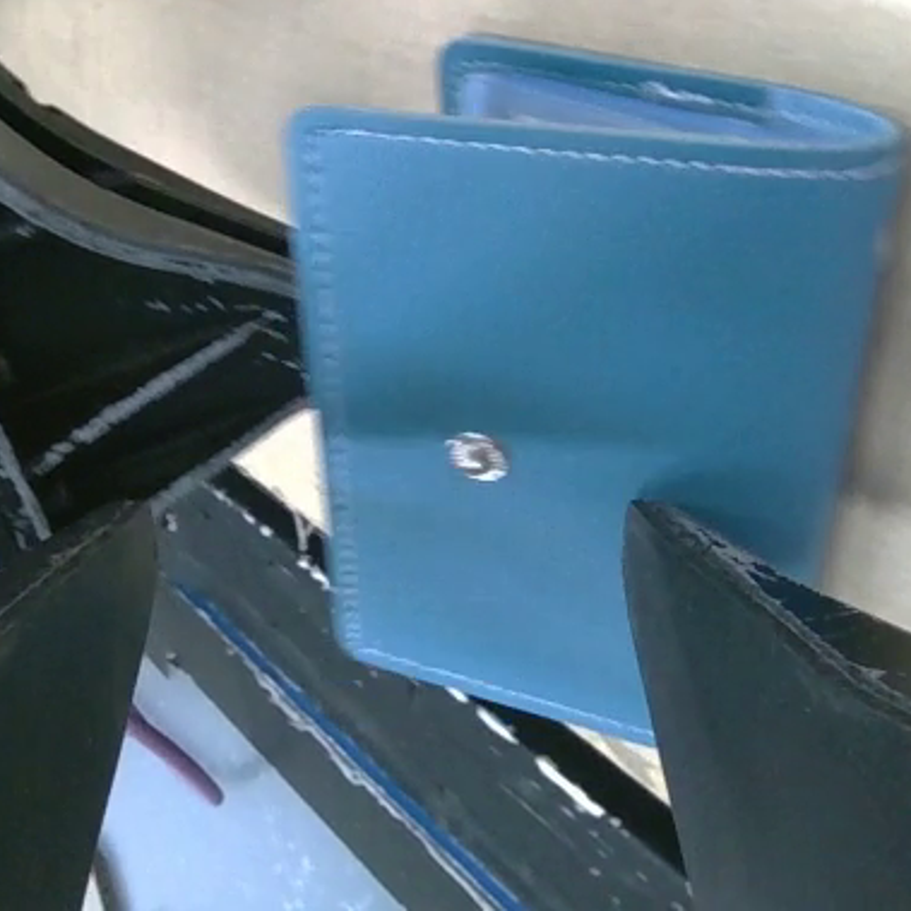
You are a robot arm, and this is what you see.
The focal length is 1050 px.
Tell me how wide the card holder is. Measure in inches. ~3.0 inches
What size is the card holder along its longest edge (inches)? ~4.2 inches
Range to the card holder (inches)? ~5.1 inches
